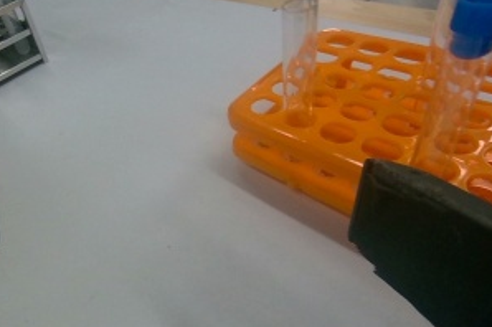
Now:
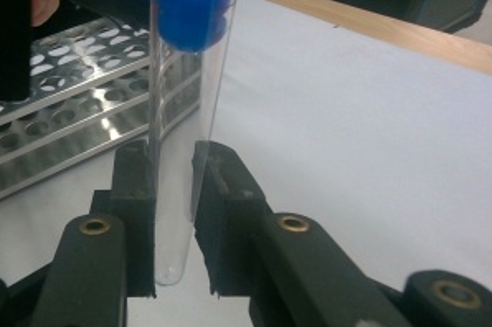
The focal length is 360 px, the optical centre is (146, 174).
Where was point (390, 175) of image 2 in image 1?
[166, 76]
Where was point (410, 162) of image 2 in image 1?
[181, 66]
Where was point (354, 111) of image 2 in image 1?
[152, 42]
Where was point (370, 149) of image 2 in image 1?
[157, 63]
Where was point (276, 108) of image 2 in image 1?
[98, 51]
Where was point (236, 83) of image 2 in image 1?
[71, 40]
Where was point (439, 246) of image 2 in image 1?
[185, 110]
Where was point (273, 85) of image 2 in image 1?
[98, 36]
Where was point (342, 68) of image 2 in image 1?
[152, 16]
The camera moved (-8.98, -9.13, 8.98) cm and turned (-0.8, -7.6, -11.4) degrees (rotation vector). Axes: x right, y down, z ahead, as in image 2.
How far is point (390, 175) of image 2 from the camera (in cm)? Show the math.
Match in image 1: (166, 76)
Lens distortion: small
Corrected for the turn = (166, 76) rotated by (0.8, 7.6, 11.4) degrees = (235, 79)
Disparity in x = 235 - 390 = -155 px
Pixels from centre = 235 - 146 = 89 px
Depth = (focal length · move right - pixels from centre · move ahead) / disparity = (360 · (-8.98) - 89 · 8.98) / (-155) = (-3232.8 - 799.22) / (-155) = -4032.02 / (-155) = 26.0 cm
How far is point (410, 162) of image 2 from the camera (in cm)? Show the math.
Match in image 1: (181, 66)
Lens distortion: small
Corrected for the turn = (181, 66) rotated by (0.8, 7.6, 11.4) degrees = (252, 72)
Disparity in x = 252 - 410 = -158 px
Pixels from centre = 252 - 146 = 106 px
Depth = (focal length · move right - pixels from centre · move ahead) / disparity = (360 · (-8.98) - 106 · 8.98) / (-158) = (-3232.8 - 951.88) / (-158) = -4184.68 / (-158) = 26.5 cm
